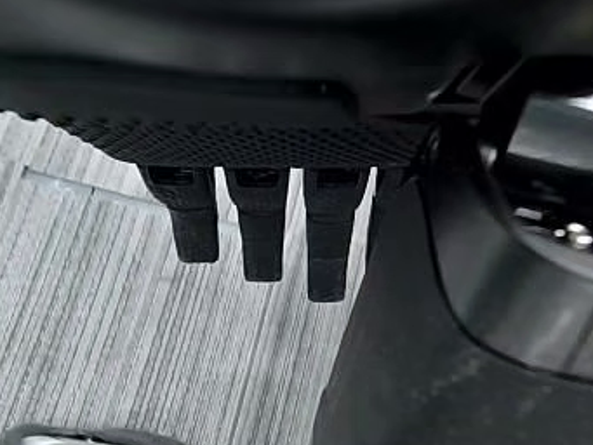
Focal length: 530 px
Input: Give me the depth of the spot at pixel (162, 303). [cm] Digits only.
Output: 49.1
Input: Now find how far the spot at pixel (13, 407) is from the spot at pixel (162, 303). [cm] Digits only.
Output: 15.3
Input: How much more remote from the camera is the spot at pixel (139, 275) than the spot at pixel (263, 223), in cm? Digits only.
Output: 34.3
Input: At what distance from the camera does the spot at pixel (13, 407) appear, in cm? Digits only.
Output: 45.7
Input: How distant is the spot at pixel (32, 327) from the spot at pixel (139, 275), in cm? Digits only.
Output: 10.4
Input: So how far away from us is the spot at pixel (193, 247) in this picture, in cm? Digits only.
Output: 15.9
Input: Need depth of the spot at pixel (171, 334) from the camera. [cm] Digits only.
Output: 48.3
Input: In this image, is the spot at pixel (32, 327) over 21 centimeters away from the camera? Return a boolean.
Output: true
